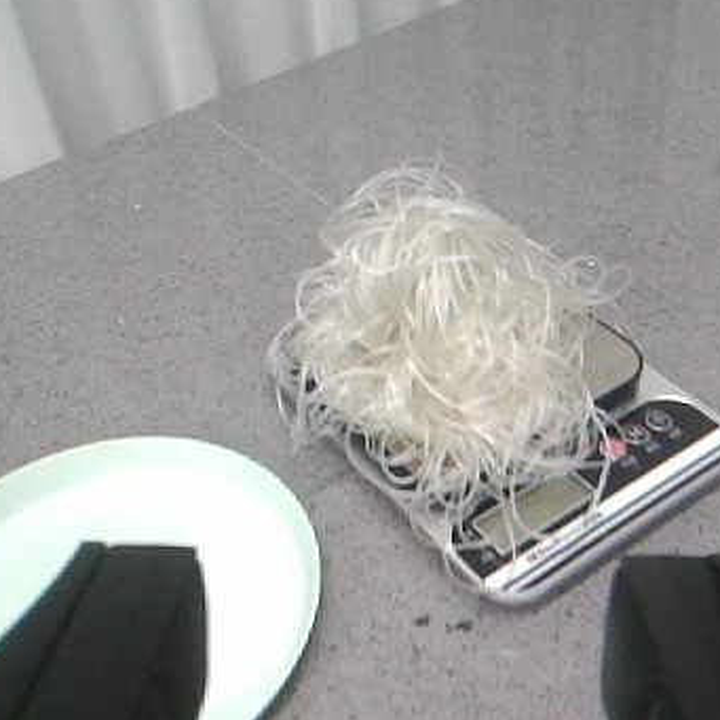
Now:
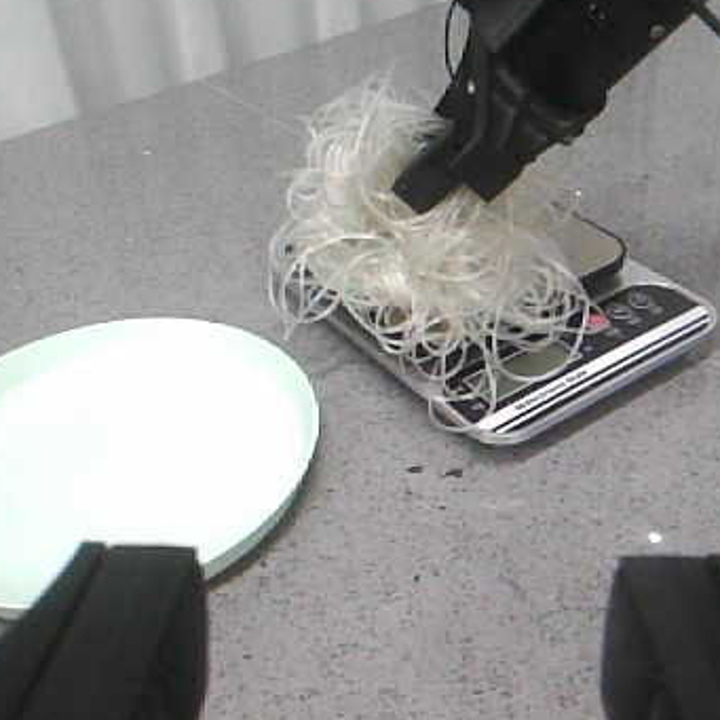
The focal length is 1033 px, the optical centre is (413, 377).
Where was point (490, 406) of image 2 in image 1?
[502, 558]
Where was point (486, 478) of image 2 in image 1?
[497, 633]
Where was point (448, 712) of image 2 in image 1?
out of view
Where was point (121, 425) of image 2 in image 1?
hidden
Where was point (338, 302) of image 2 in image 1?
[344, 424]
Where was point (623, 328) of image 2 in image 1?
[641, 457]
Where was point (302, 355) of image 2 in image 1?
[302, 474]
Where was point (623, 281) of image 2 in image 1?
[640, 395]
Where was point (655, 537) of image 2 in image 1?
hidden
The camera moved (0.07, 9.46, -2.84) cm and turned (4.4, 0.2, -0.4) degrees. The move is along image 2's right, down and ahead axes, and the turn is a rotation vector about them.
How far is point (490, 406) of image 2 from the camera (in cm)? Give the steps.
Match in image 1: (502, 558)
Lens distortion: small
With the camera's turn undone = (502, 558) rotated by (-4.4, -0.2, 0.4) degrees = (498, 642)
Disparity in y = 642 - 406 = 236 px
Pixels from centre = 642 - 377 = 265 px
Depth = (focal length * move down - pixels from centre * move ahead) / disparity = (1033 * 9.46 - 265 * (-2.84)) / 236 = (9772.18 - (-752.6)) / 236 = 10524.78 / 236 = 44.6 cm
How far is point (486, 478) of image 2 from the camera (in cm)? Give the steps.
Match in image 1: (497, 633)
Lens distortion: small
With the camera's turn undone = (497, 633) rotated by (-4.4, -0.2, 0.4) degrees = (493, 720)
Disparity in y = 720 - 478 = 242 px
Pixels from centre = 720 - 377 = 343 px
Depth = (focal length * move down - pixels from centre * move ahead) / disparity = (1033 * 9.46 - 343 * (-2.84)) / 242 = (9772.18 - (-974.12)) / 242 = 10746.3 / 242 = 44.4 cm
